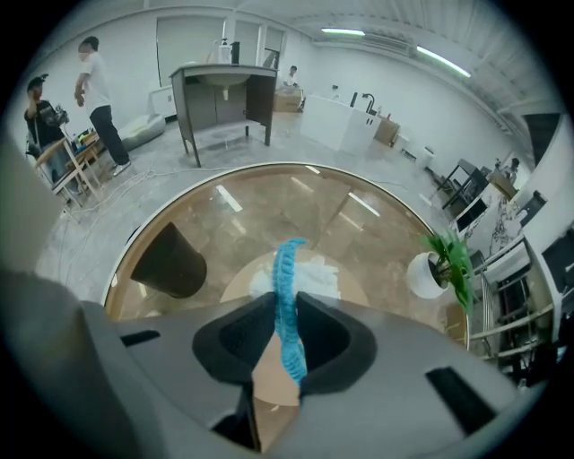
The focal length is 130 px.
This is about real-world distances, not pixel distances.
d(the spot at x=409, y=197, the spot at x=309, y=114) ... 1.6 metres.
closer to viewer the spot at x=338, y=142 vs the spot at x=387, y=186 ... The spot at x=387, y=186.
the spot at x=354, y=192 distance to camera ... 0.3 metres.
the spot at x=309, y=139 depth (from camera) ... 1.6 metres.
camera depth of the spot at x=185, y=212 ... 0.2 metres.
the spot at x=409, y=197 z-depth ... 1.2 metres.
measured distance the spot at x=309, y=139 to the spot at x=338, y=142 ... 0.4 metres.
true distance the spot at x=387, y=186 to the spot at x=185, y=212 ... 1.7 metres.
